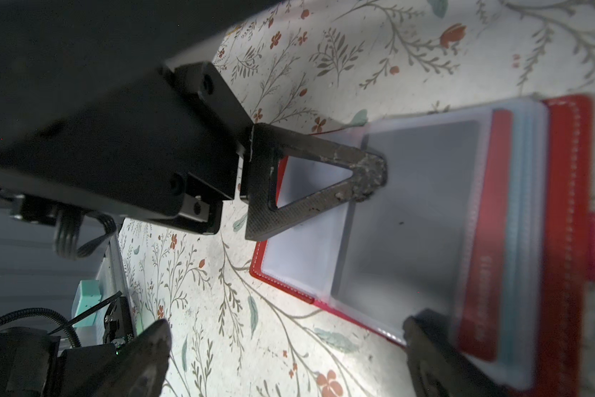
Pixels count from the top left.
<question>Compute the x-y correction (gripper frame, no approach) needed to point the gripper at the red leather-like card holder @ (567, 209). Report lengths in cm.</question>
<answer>Go 9.4 centimetres to the right and 4.8 centimetres up.</answer>
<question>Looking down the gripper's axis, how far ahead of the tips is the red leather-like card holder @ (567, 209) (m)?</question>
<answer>Still 0.010 metres.</answer>
